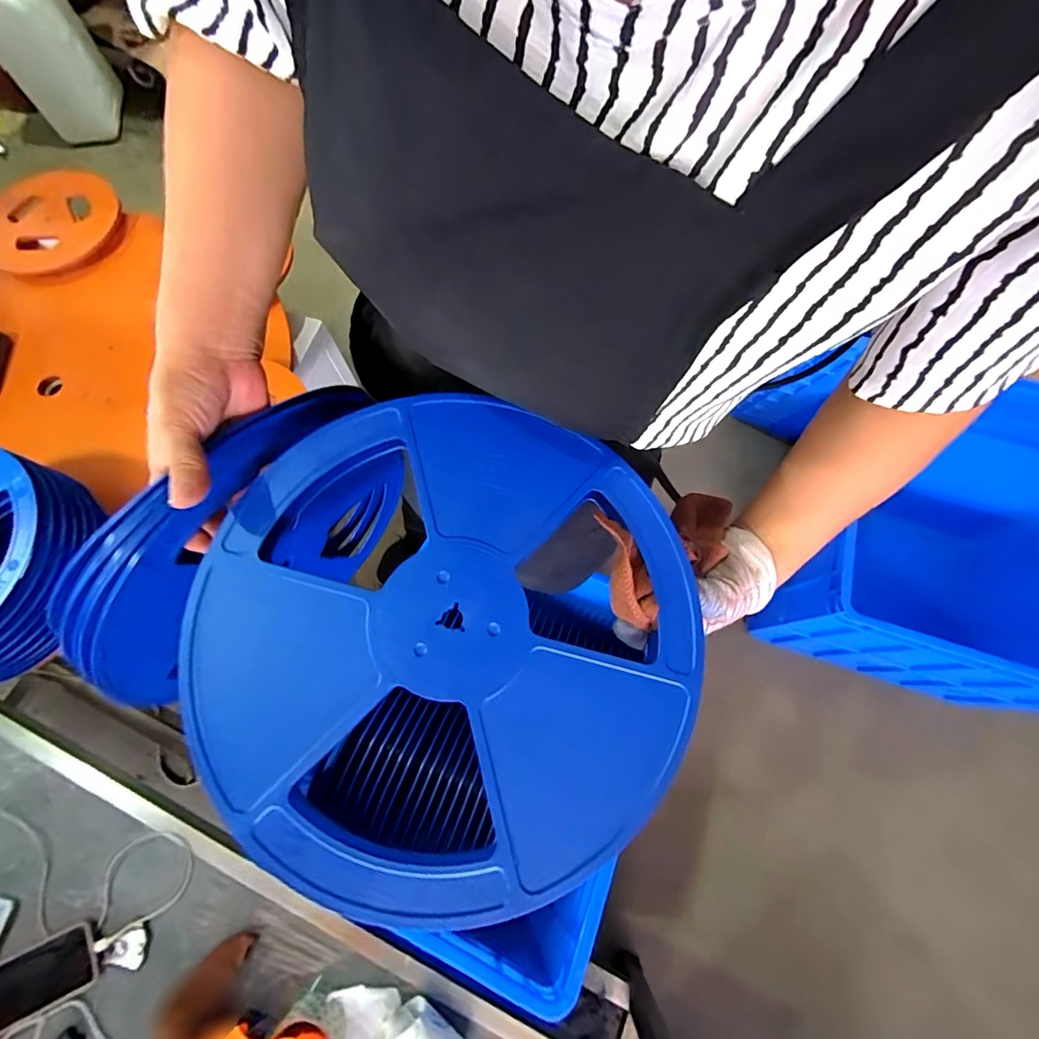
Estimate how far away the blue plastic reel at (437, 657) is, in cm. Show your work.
Opposite edges: (441, 397), (441, 928)
Actual span ≈ 34.1 cm
Apparent span = 928 − 397 = 531 px
Focal length ≈ 460 px
Depth = focal length × actual span / apparent span = 460 × 34.1 / 531 = 29.5 cm
